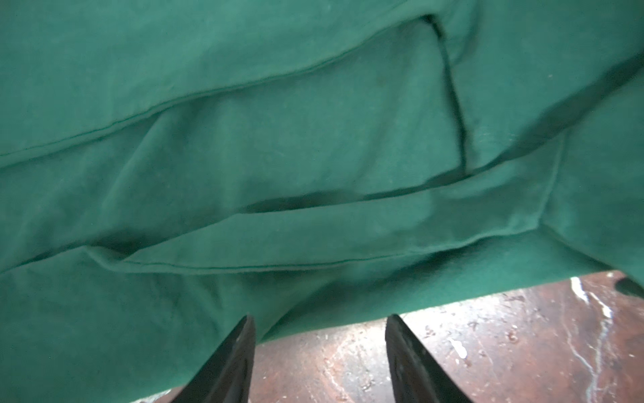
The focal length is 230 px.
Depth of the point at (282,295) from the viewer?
132 mm

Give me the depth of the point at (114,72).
147 mm

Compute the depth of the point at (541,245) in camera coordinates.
123 mm

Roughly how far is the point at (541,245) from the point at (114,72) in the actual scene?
274 mm

